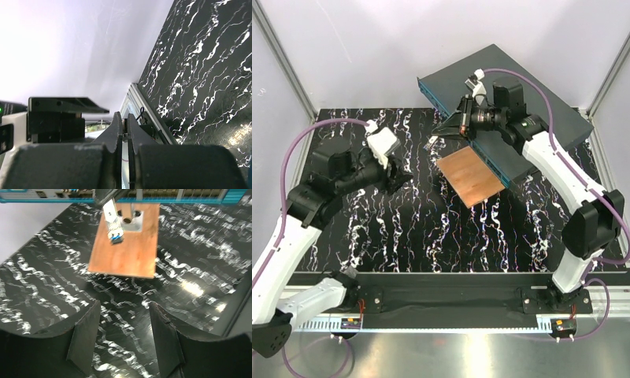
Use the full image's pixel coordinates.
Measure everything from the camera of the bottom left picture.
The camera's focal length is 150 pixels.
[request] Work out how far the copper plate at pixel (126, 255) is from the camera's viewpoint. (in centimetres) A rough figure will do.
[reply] I'd estimate 52 centimetres.
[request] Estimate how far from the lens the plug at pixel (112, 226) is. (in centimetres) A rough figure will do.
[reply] The depth is 16 centimetres.
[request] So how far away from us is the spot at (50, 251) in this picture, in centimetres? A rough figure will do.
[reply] About 57 centimetres from the camera.
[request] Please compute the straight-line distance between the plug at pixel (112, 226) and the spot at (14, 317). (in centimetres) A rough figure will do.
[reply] I get 50 centimetres.
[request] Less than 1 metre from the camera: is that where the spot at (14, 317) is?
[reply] Yes
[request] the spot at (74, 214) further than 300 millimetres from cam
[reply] Yes
